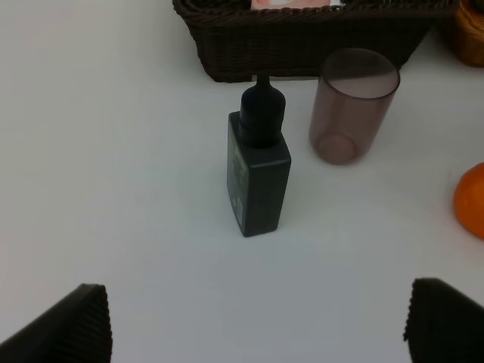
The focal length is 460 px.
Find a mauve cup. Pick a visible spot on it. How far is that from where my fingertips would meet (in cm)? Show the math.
Where the fingertips would meet: pixel (258, 295), depth ≈ 12.4 cm
Mauve cup: pixel (358, 79), depth ≈ 41.4 cm
Forward = object depth − fingertip depth = 41.4 − 12.4 = 29.0 cm
Right of the fingertips ≈ 9.8 cm
Down from the fingertips ≈ -12.4 cm
Straight-line distance = √(forward² + right² + down²) = √(29.0² + 9.8² + (-12.4)²) = 33.0 cm
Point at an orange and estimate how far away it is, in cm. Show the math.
Location: (470, 190)
Edge pixels: (468, 170), (468, 231)
Apparent span = 231 − 170 = 61 px
Real span ≈ 5.5 cm
Distance from the camera = focal length × real span ÷ apparent span = 460 × 5.5 ÷ 61 = 41.5 cm
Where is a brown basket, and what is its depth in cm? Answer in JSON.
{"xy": [243, 41], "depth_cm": 47.0}
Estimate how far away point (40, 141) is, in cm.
46.6
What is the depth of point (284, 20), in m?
0.439
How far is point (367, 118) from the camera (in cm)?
40.3
